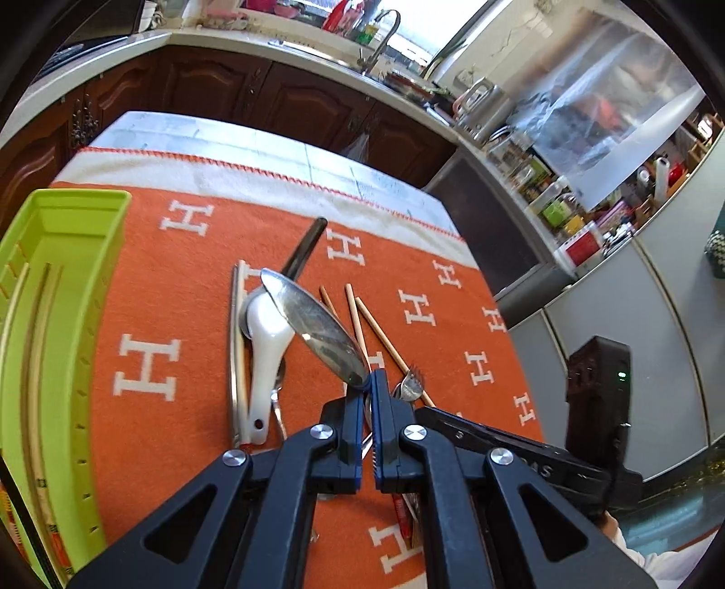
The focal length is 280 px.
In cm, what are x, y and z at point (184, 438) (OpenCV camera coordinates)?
(-11.0, 8.2, 13.5)

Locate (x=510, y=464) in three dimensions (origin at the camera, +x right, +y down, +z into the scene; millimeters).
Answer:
(42, 44, 62)

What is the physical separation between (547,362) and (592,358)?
56.3 centimetres

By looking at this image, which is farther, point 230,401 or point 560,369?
point 560,369

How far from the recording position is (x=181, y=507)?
0.044 metres

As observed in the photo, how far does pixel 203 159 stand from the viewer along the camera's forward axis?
26.6 cm

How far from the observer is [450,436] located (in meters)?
0.172

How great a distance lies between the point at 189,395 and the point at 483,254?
84.3 cm

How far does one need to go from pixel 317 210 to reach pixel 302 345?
18.0cm

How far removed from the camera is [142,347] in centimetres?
14.6

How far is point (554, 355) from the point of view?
57.5cm

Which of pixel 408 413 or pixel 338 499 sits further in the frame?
pixel 338 499

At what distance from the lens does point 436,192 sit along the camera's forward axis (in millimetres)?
990

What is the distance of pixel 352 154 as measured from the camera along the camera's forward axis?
0.867 metres

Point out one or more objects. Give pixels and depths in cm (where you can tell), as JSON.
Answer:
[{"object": "metal spoon", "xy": [313, 328], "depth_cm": 10.2}, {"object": "green tray", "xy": [68, 271]}]

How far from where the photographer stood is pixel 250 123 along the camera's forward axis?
68.7 centimetres

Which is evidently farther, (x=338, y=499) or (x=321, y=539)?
(x=338, y=499)

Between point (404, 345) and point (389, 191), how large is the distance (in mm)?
312
